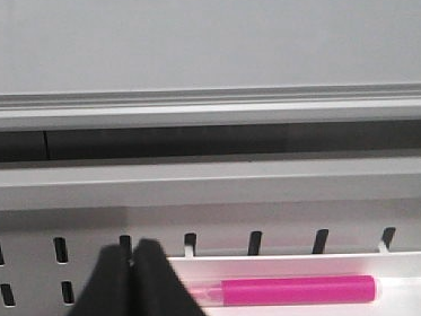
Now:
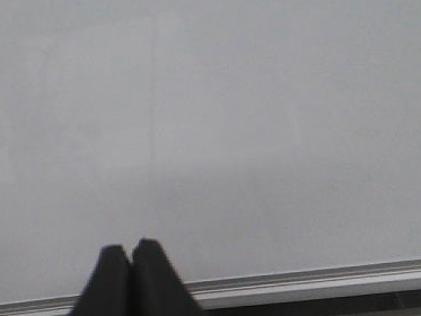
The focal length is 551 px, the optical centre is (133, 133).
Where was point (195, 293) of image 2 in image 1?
[31, 106]
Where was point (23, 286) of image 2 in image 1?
out of view
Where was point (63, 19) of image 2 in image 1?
out of view
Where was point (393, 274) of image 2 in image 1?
[259, 102]
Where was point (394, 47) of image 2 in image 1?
out of view
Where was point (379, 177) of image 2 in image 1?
out of view
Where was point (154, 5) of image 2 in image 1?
out of view
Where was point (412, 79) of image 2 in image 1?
out of view
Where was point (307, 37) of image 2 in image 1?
out of view
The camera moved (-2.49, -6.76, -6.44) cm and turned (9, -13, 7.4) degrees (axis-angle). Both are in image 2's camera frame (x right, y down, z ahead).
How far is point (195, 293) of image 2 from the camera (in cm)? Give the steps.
Match in image 1: (31, 106)
Lens distortion: small
With the camera's turn undone = (31, 106) rotated by (-9, 13, -7.4) degrees = (160, 198)
Shift in y = 198 - 293 = -95 px
Pixels from centre = 198 - 133 = 65 px
Depth = (focal length * move down - pixels from centre * move ahead) / shift = (551 * (-6.76) - 65 * (-6.44)) / (-95) = (-3724.76 - (-418.6)) / (-95) = -3306.16 / (-95) = 34.8 cm
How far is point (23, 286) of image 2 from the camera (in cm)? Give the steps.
Match in image 1: out of view, so can't triangulate
Depth by eye: about 36.0 cm
